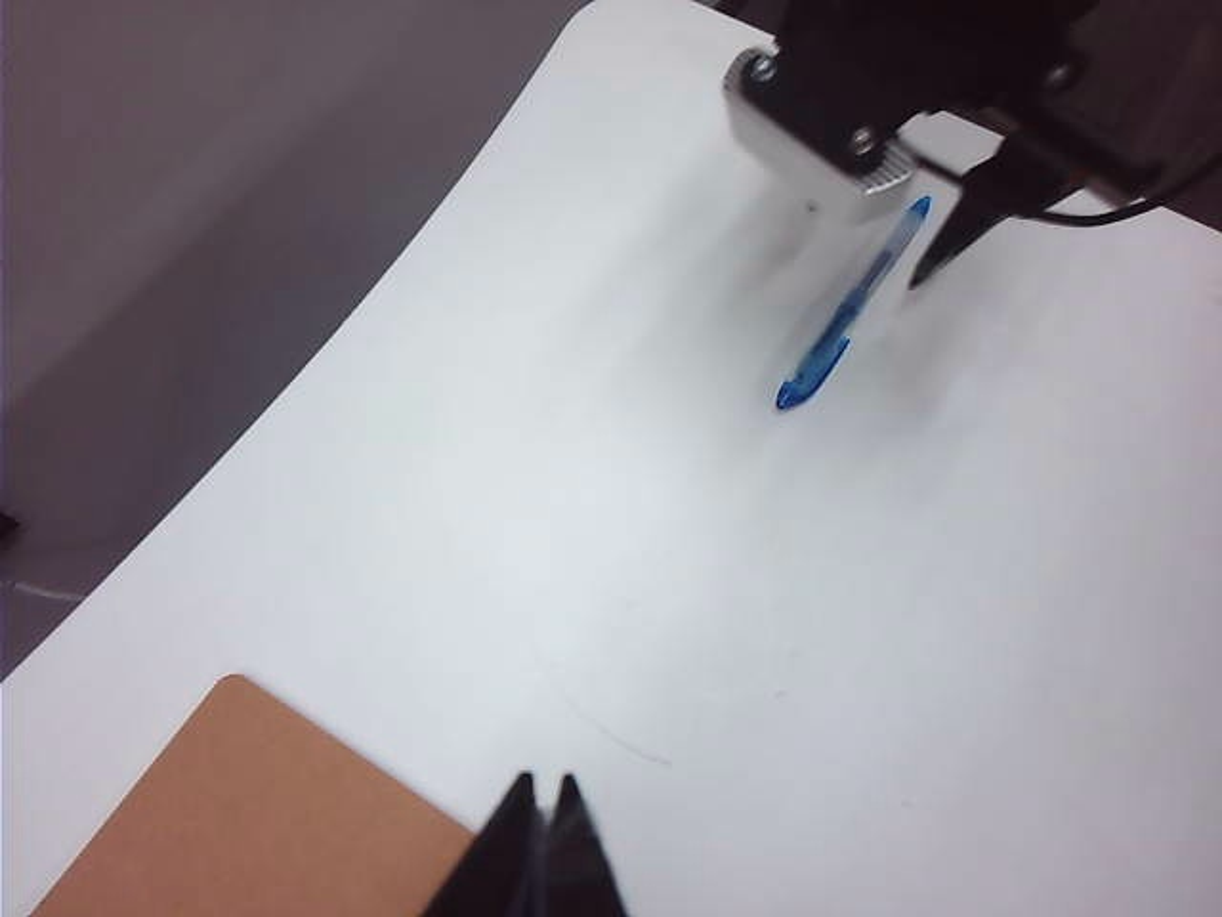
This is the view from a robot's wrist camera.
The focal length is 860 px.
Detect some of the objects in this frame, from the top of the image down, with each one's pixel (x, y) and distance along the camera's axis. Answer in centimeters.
blue pen: [820, 362]; 41.2 cm
brown cardboard: [251, 809]; 33.1 cm

